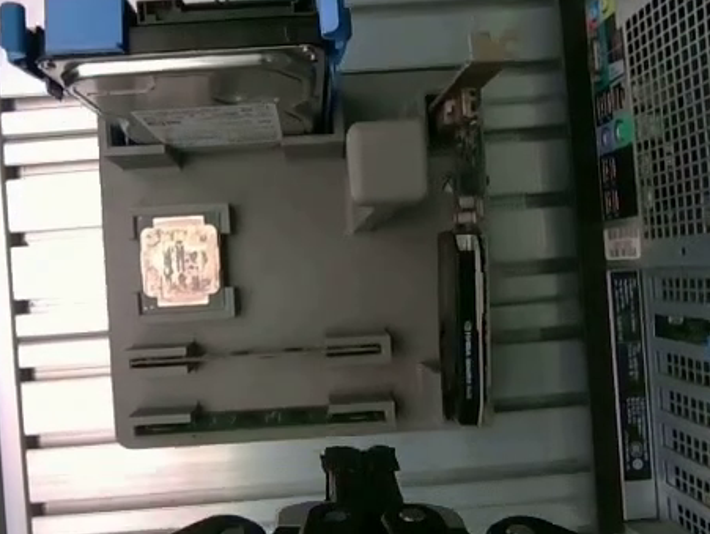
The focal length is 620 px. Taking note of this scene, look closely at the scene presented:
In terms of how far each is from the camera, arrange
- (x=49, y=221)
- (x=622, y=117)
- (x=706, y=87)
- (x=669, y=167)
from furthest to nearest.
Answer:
(x=49, y=221), (x=622, y=117), (x=669, y=167), (x=706, y=87)

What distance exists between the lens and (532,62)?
1.227 ft

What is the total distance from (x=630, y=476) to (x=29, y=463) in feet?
1.14

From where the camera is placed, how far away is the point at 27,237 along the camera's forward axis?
1.175ft

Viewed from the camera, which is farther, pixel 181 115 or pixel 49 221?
pixel 49 221

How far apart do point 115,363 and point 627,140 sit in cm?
30.3

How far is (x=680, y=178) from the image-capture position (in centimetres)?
28.5

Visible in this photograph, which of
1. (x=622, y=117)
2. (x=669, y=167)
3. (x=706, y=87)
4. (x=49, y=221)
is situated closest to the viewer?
(x=706, y=87)

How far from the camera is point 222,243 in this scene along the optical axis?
1.146 ft

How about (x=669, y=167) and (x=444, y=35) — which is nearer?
(x=669, y=167)

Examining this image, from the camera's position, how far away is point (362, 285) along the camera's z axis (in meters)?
0.36

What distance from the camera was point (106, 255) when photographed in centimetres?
35.0

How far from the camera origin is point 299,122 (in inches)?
11.73

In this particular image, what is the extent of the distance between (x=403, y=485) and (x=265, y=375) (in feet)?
0.34

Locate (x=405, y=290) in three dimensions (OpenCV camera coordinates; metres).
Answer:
(0.028, 0.014, 0.357)

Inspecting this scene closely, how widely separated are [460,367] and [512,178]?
5.37 inches

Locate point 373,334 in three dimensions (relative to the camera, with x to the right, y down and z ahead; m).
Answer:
(0.010, 0.037, 0.344)

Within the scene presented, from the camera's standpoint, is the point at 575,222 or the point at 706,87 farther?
the point at 575,222

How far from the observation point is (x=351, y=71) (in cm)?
36.7

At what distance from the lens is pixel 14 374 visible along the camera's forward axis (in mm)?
353

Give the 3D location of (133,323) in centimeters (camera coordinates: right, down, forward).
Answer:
(-12.7, 3.3, 34.9)

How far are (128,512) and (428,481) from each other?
0.582ft

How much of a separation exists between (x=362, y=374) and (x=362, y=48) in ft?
0.63
